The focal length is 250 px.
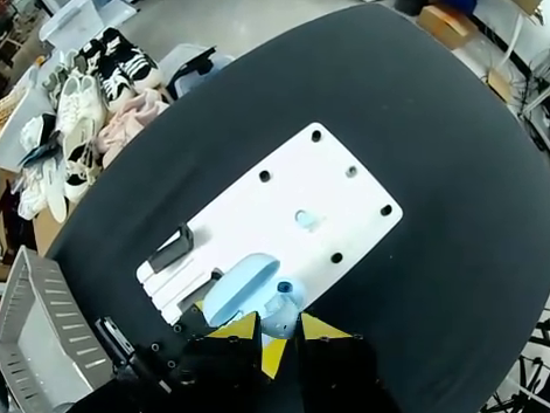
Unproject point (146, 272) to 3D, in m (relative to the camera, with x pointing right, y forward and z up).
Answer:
(-0.159, 0.267, -0.079)

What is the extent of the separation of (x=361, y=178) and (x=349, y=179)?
0.048 feet

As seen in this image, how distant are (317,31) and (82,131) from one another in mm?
685

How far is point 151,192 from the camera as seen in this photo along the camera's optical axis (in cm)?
29.8

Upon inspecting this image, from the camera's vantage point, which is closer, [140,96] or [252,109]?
[252,109]

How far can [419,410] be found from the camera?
206 millimetres

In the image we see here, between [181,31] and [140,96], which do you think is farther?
[181,31]

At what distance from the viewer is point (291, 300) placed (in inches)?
4.23

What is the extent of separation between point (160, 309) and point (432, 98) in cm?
49.5

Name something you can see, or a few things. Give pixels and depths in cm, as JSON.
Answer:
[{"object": "earbud", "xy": [284, 304], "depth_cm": 10.6}]

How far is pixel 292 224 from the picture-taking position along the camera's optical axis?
10.59 inches

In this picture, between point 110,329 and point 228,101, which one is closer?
point 110,329

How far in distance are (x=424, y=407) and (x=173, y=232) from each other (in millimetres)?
419

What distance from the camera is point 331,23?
1.188ft

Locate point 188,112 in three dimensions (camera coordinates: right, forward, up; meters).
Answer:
(-0.125, 0.324, 0.137)

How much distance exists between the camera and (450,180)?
279mm

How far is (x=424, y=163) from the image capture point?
11.27 inches

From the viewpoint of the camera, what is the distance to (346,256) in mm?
257
